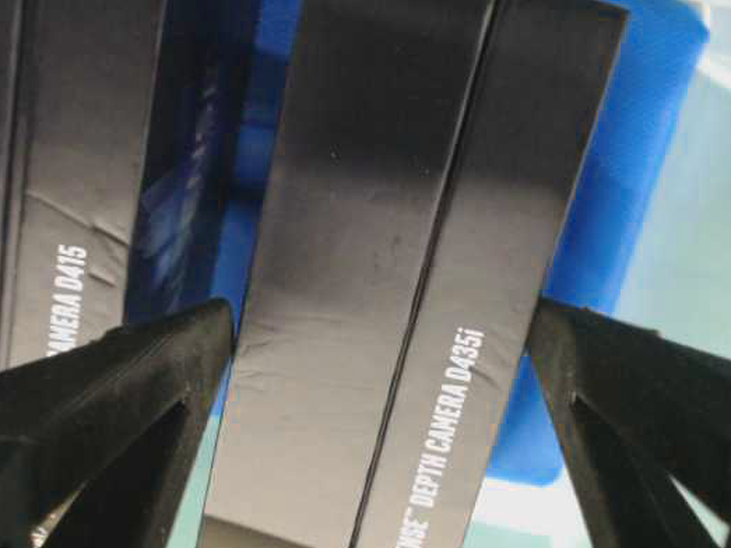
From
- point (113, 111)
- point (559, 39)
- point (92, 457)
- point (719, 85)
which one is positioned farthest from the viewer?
point (719, 85)

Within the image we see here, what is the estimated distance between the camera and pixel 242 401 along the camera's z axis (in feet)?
0.551

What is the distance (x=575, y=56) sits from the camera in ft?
0.465

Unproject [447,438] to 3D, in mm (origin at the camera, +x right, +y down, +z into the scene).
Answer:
(15, 30, 168)

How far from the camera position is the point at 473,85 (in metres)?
0.144

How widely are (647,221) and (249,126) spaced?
0.107 metres

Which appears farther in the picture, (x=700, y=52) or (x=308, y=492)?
(x=700, y=52)

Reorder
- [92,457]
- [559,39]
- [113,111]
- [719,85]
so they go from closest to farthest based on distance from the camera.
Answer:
[92,457] < [559,39] < [113,111] < [719,85]

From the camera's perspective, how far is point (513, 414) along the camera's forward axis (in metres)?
0.263

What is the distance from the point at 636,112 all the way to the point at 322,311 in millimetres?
109

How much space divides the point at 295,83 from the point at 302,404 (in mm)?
59

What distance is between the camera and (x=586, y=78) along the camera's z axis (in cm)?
14.3

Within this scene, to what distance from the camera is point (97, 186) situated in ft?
0.546

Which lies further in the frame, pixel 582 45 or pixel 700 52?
pixel 700 52

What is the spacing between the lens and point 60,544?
11.9 cm

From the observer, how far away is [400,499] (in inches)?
6.82

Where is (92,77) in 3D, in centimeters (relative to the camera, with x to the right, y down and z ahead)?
(-4.8, -3.4, 16.1)

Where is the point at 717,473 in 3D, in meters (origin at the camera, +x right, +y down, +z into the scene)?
(0.038, 0.021, 0.096)

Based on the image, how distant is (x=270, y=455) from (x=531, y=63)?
0.281 feet

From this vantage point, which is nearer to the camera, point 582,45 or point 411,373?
point 582,45

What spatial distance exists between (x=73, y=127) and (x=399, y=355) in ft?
0.233

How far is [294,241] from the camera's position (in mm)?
156
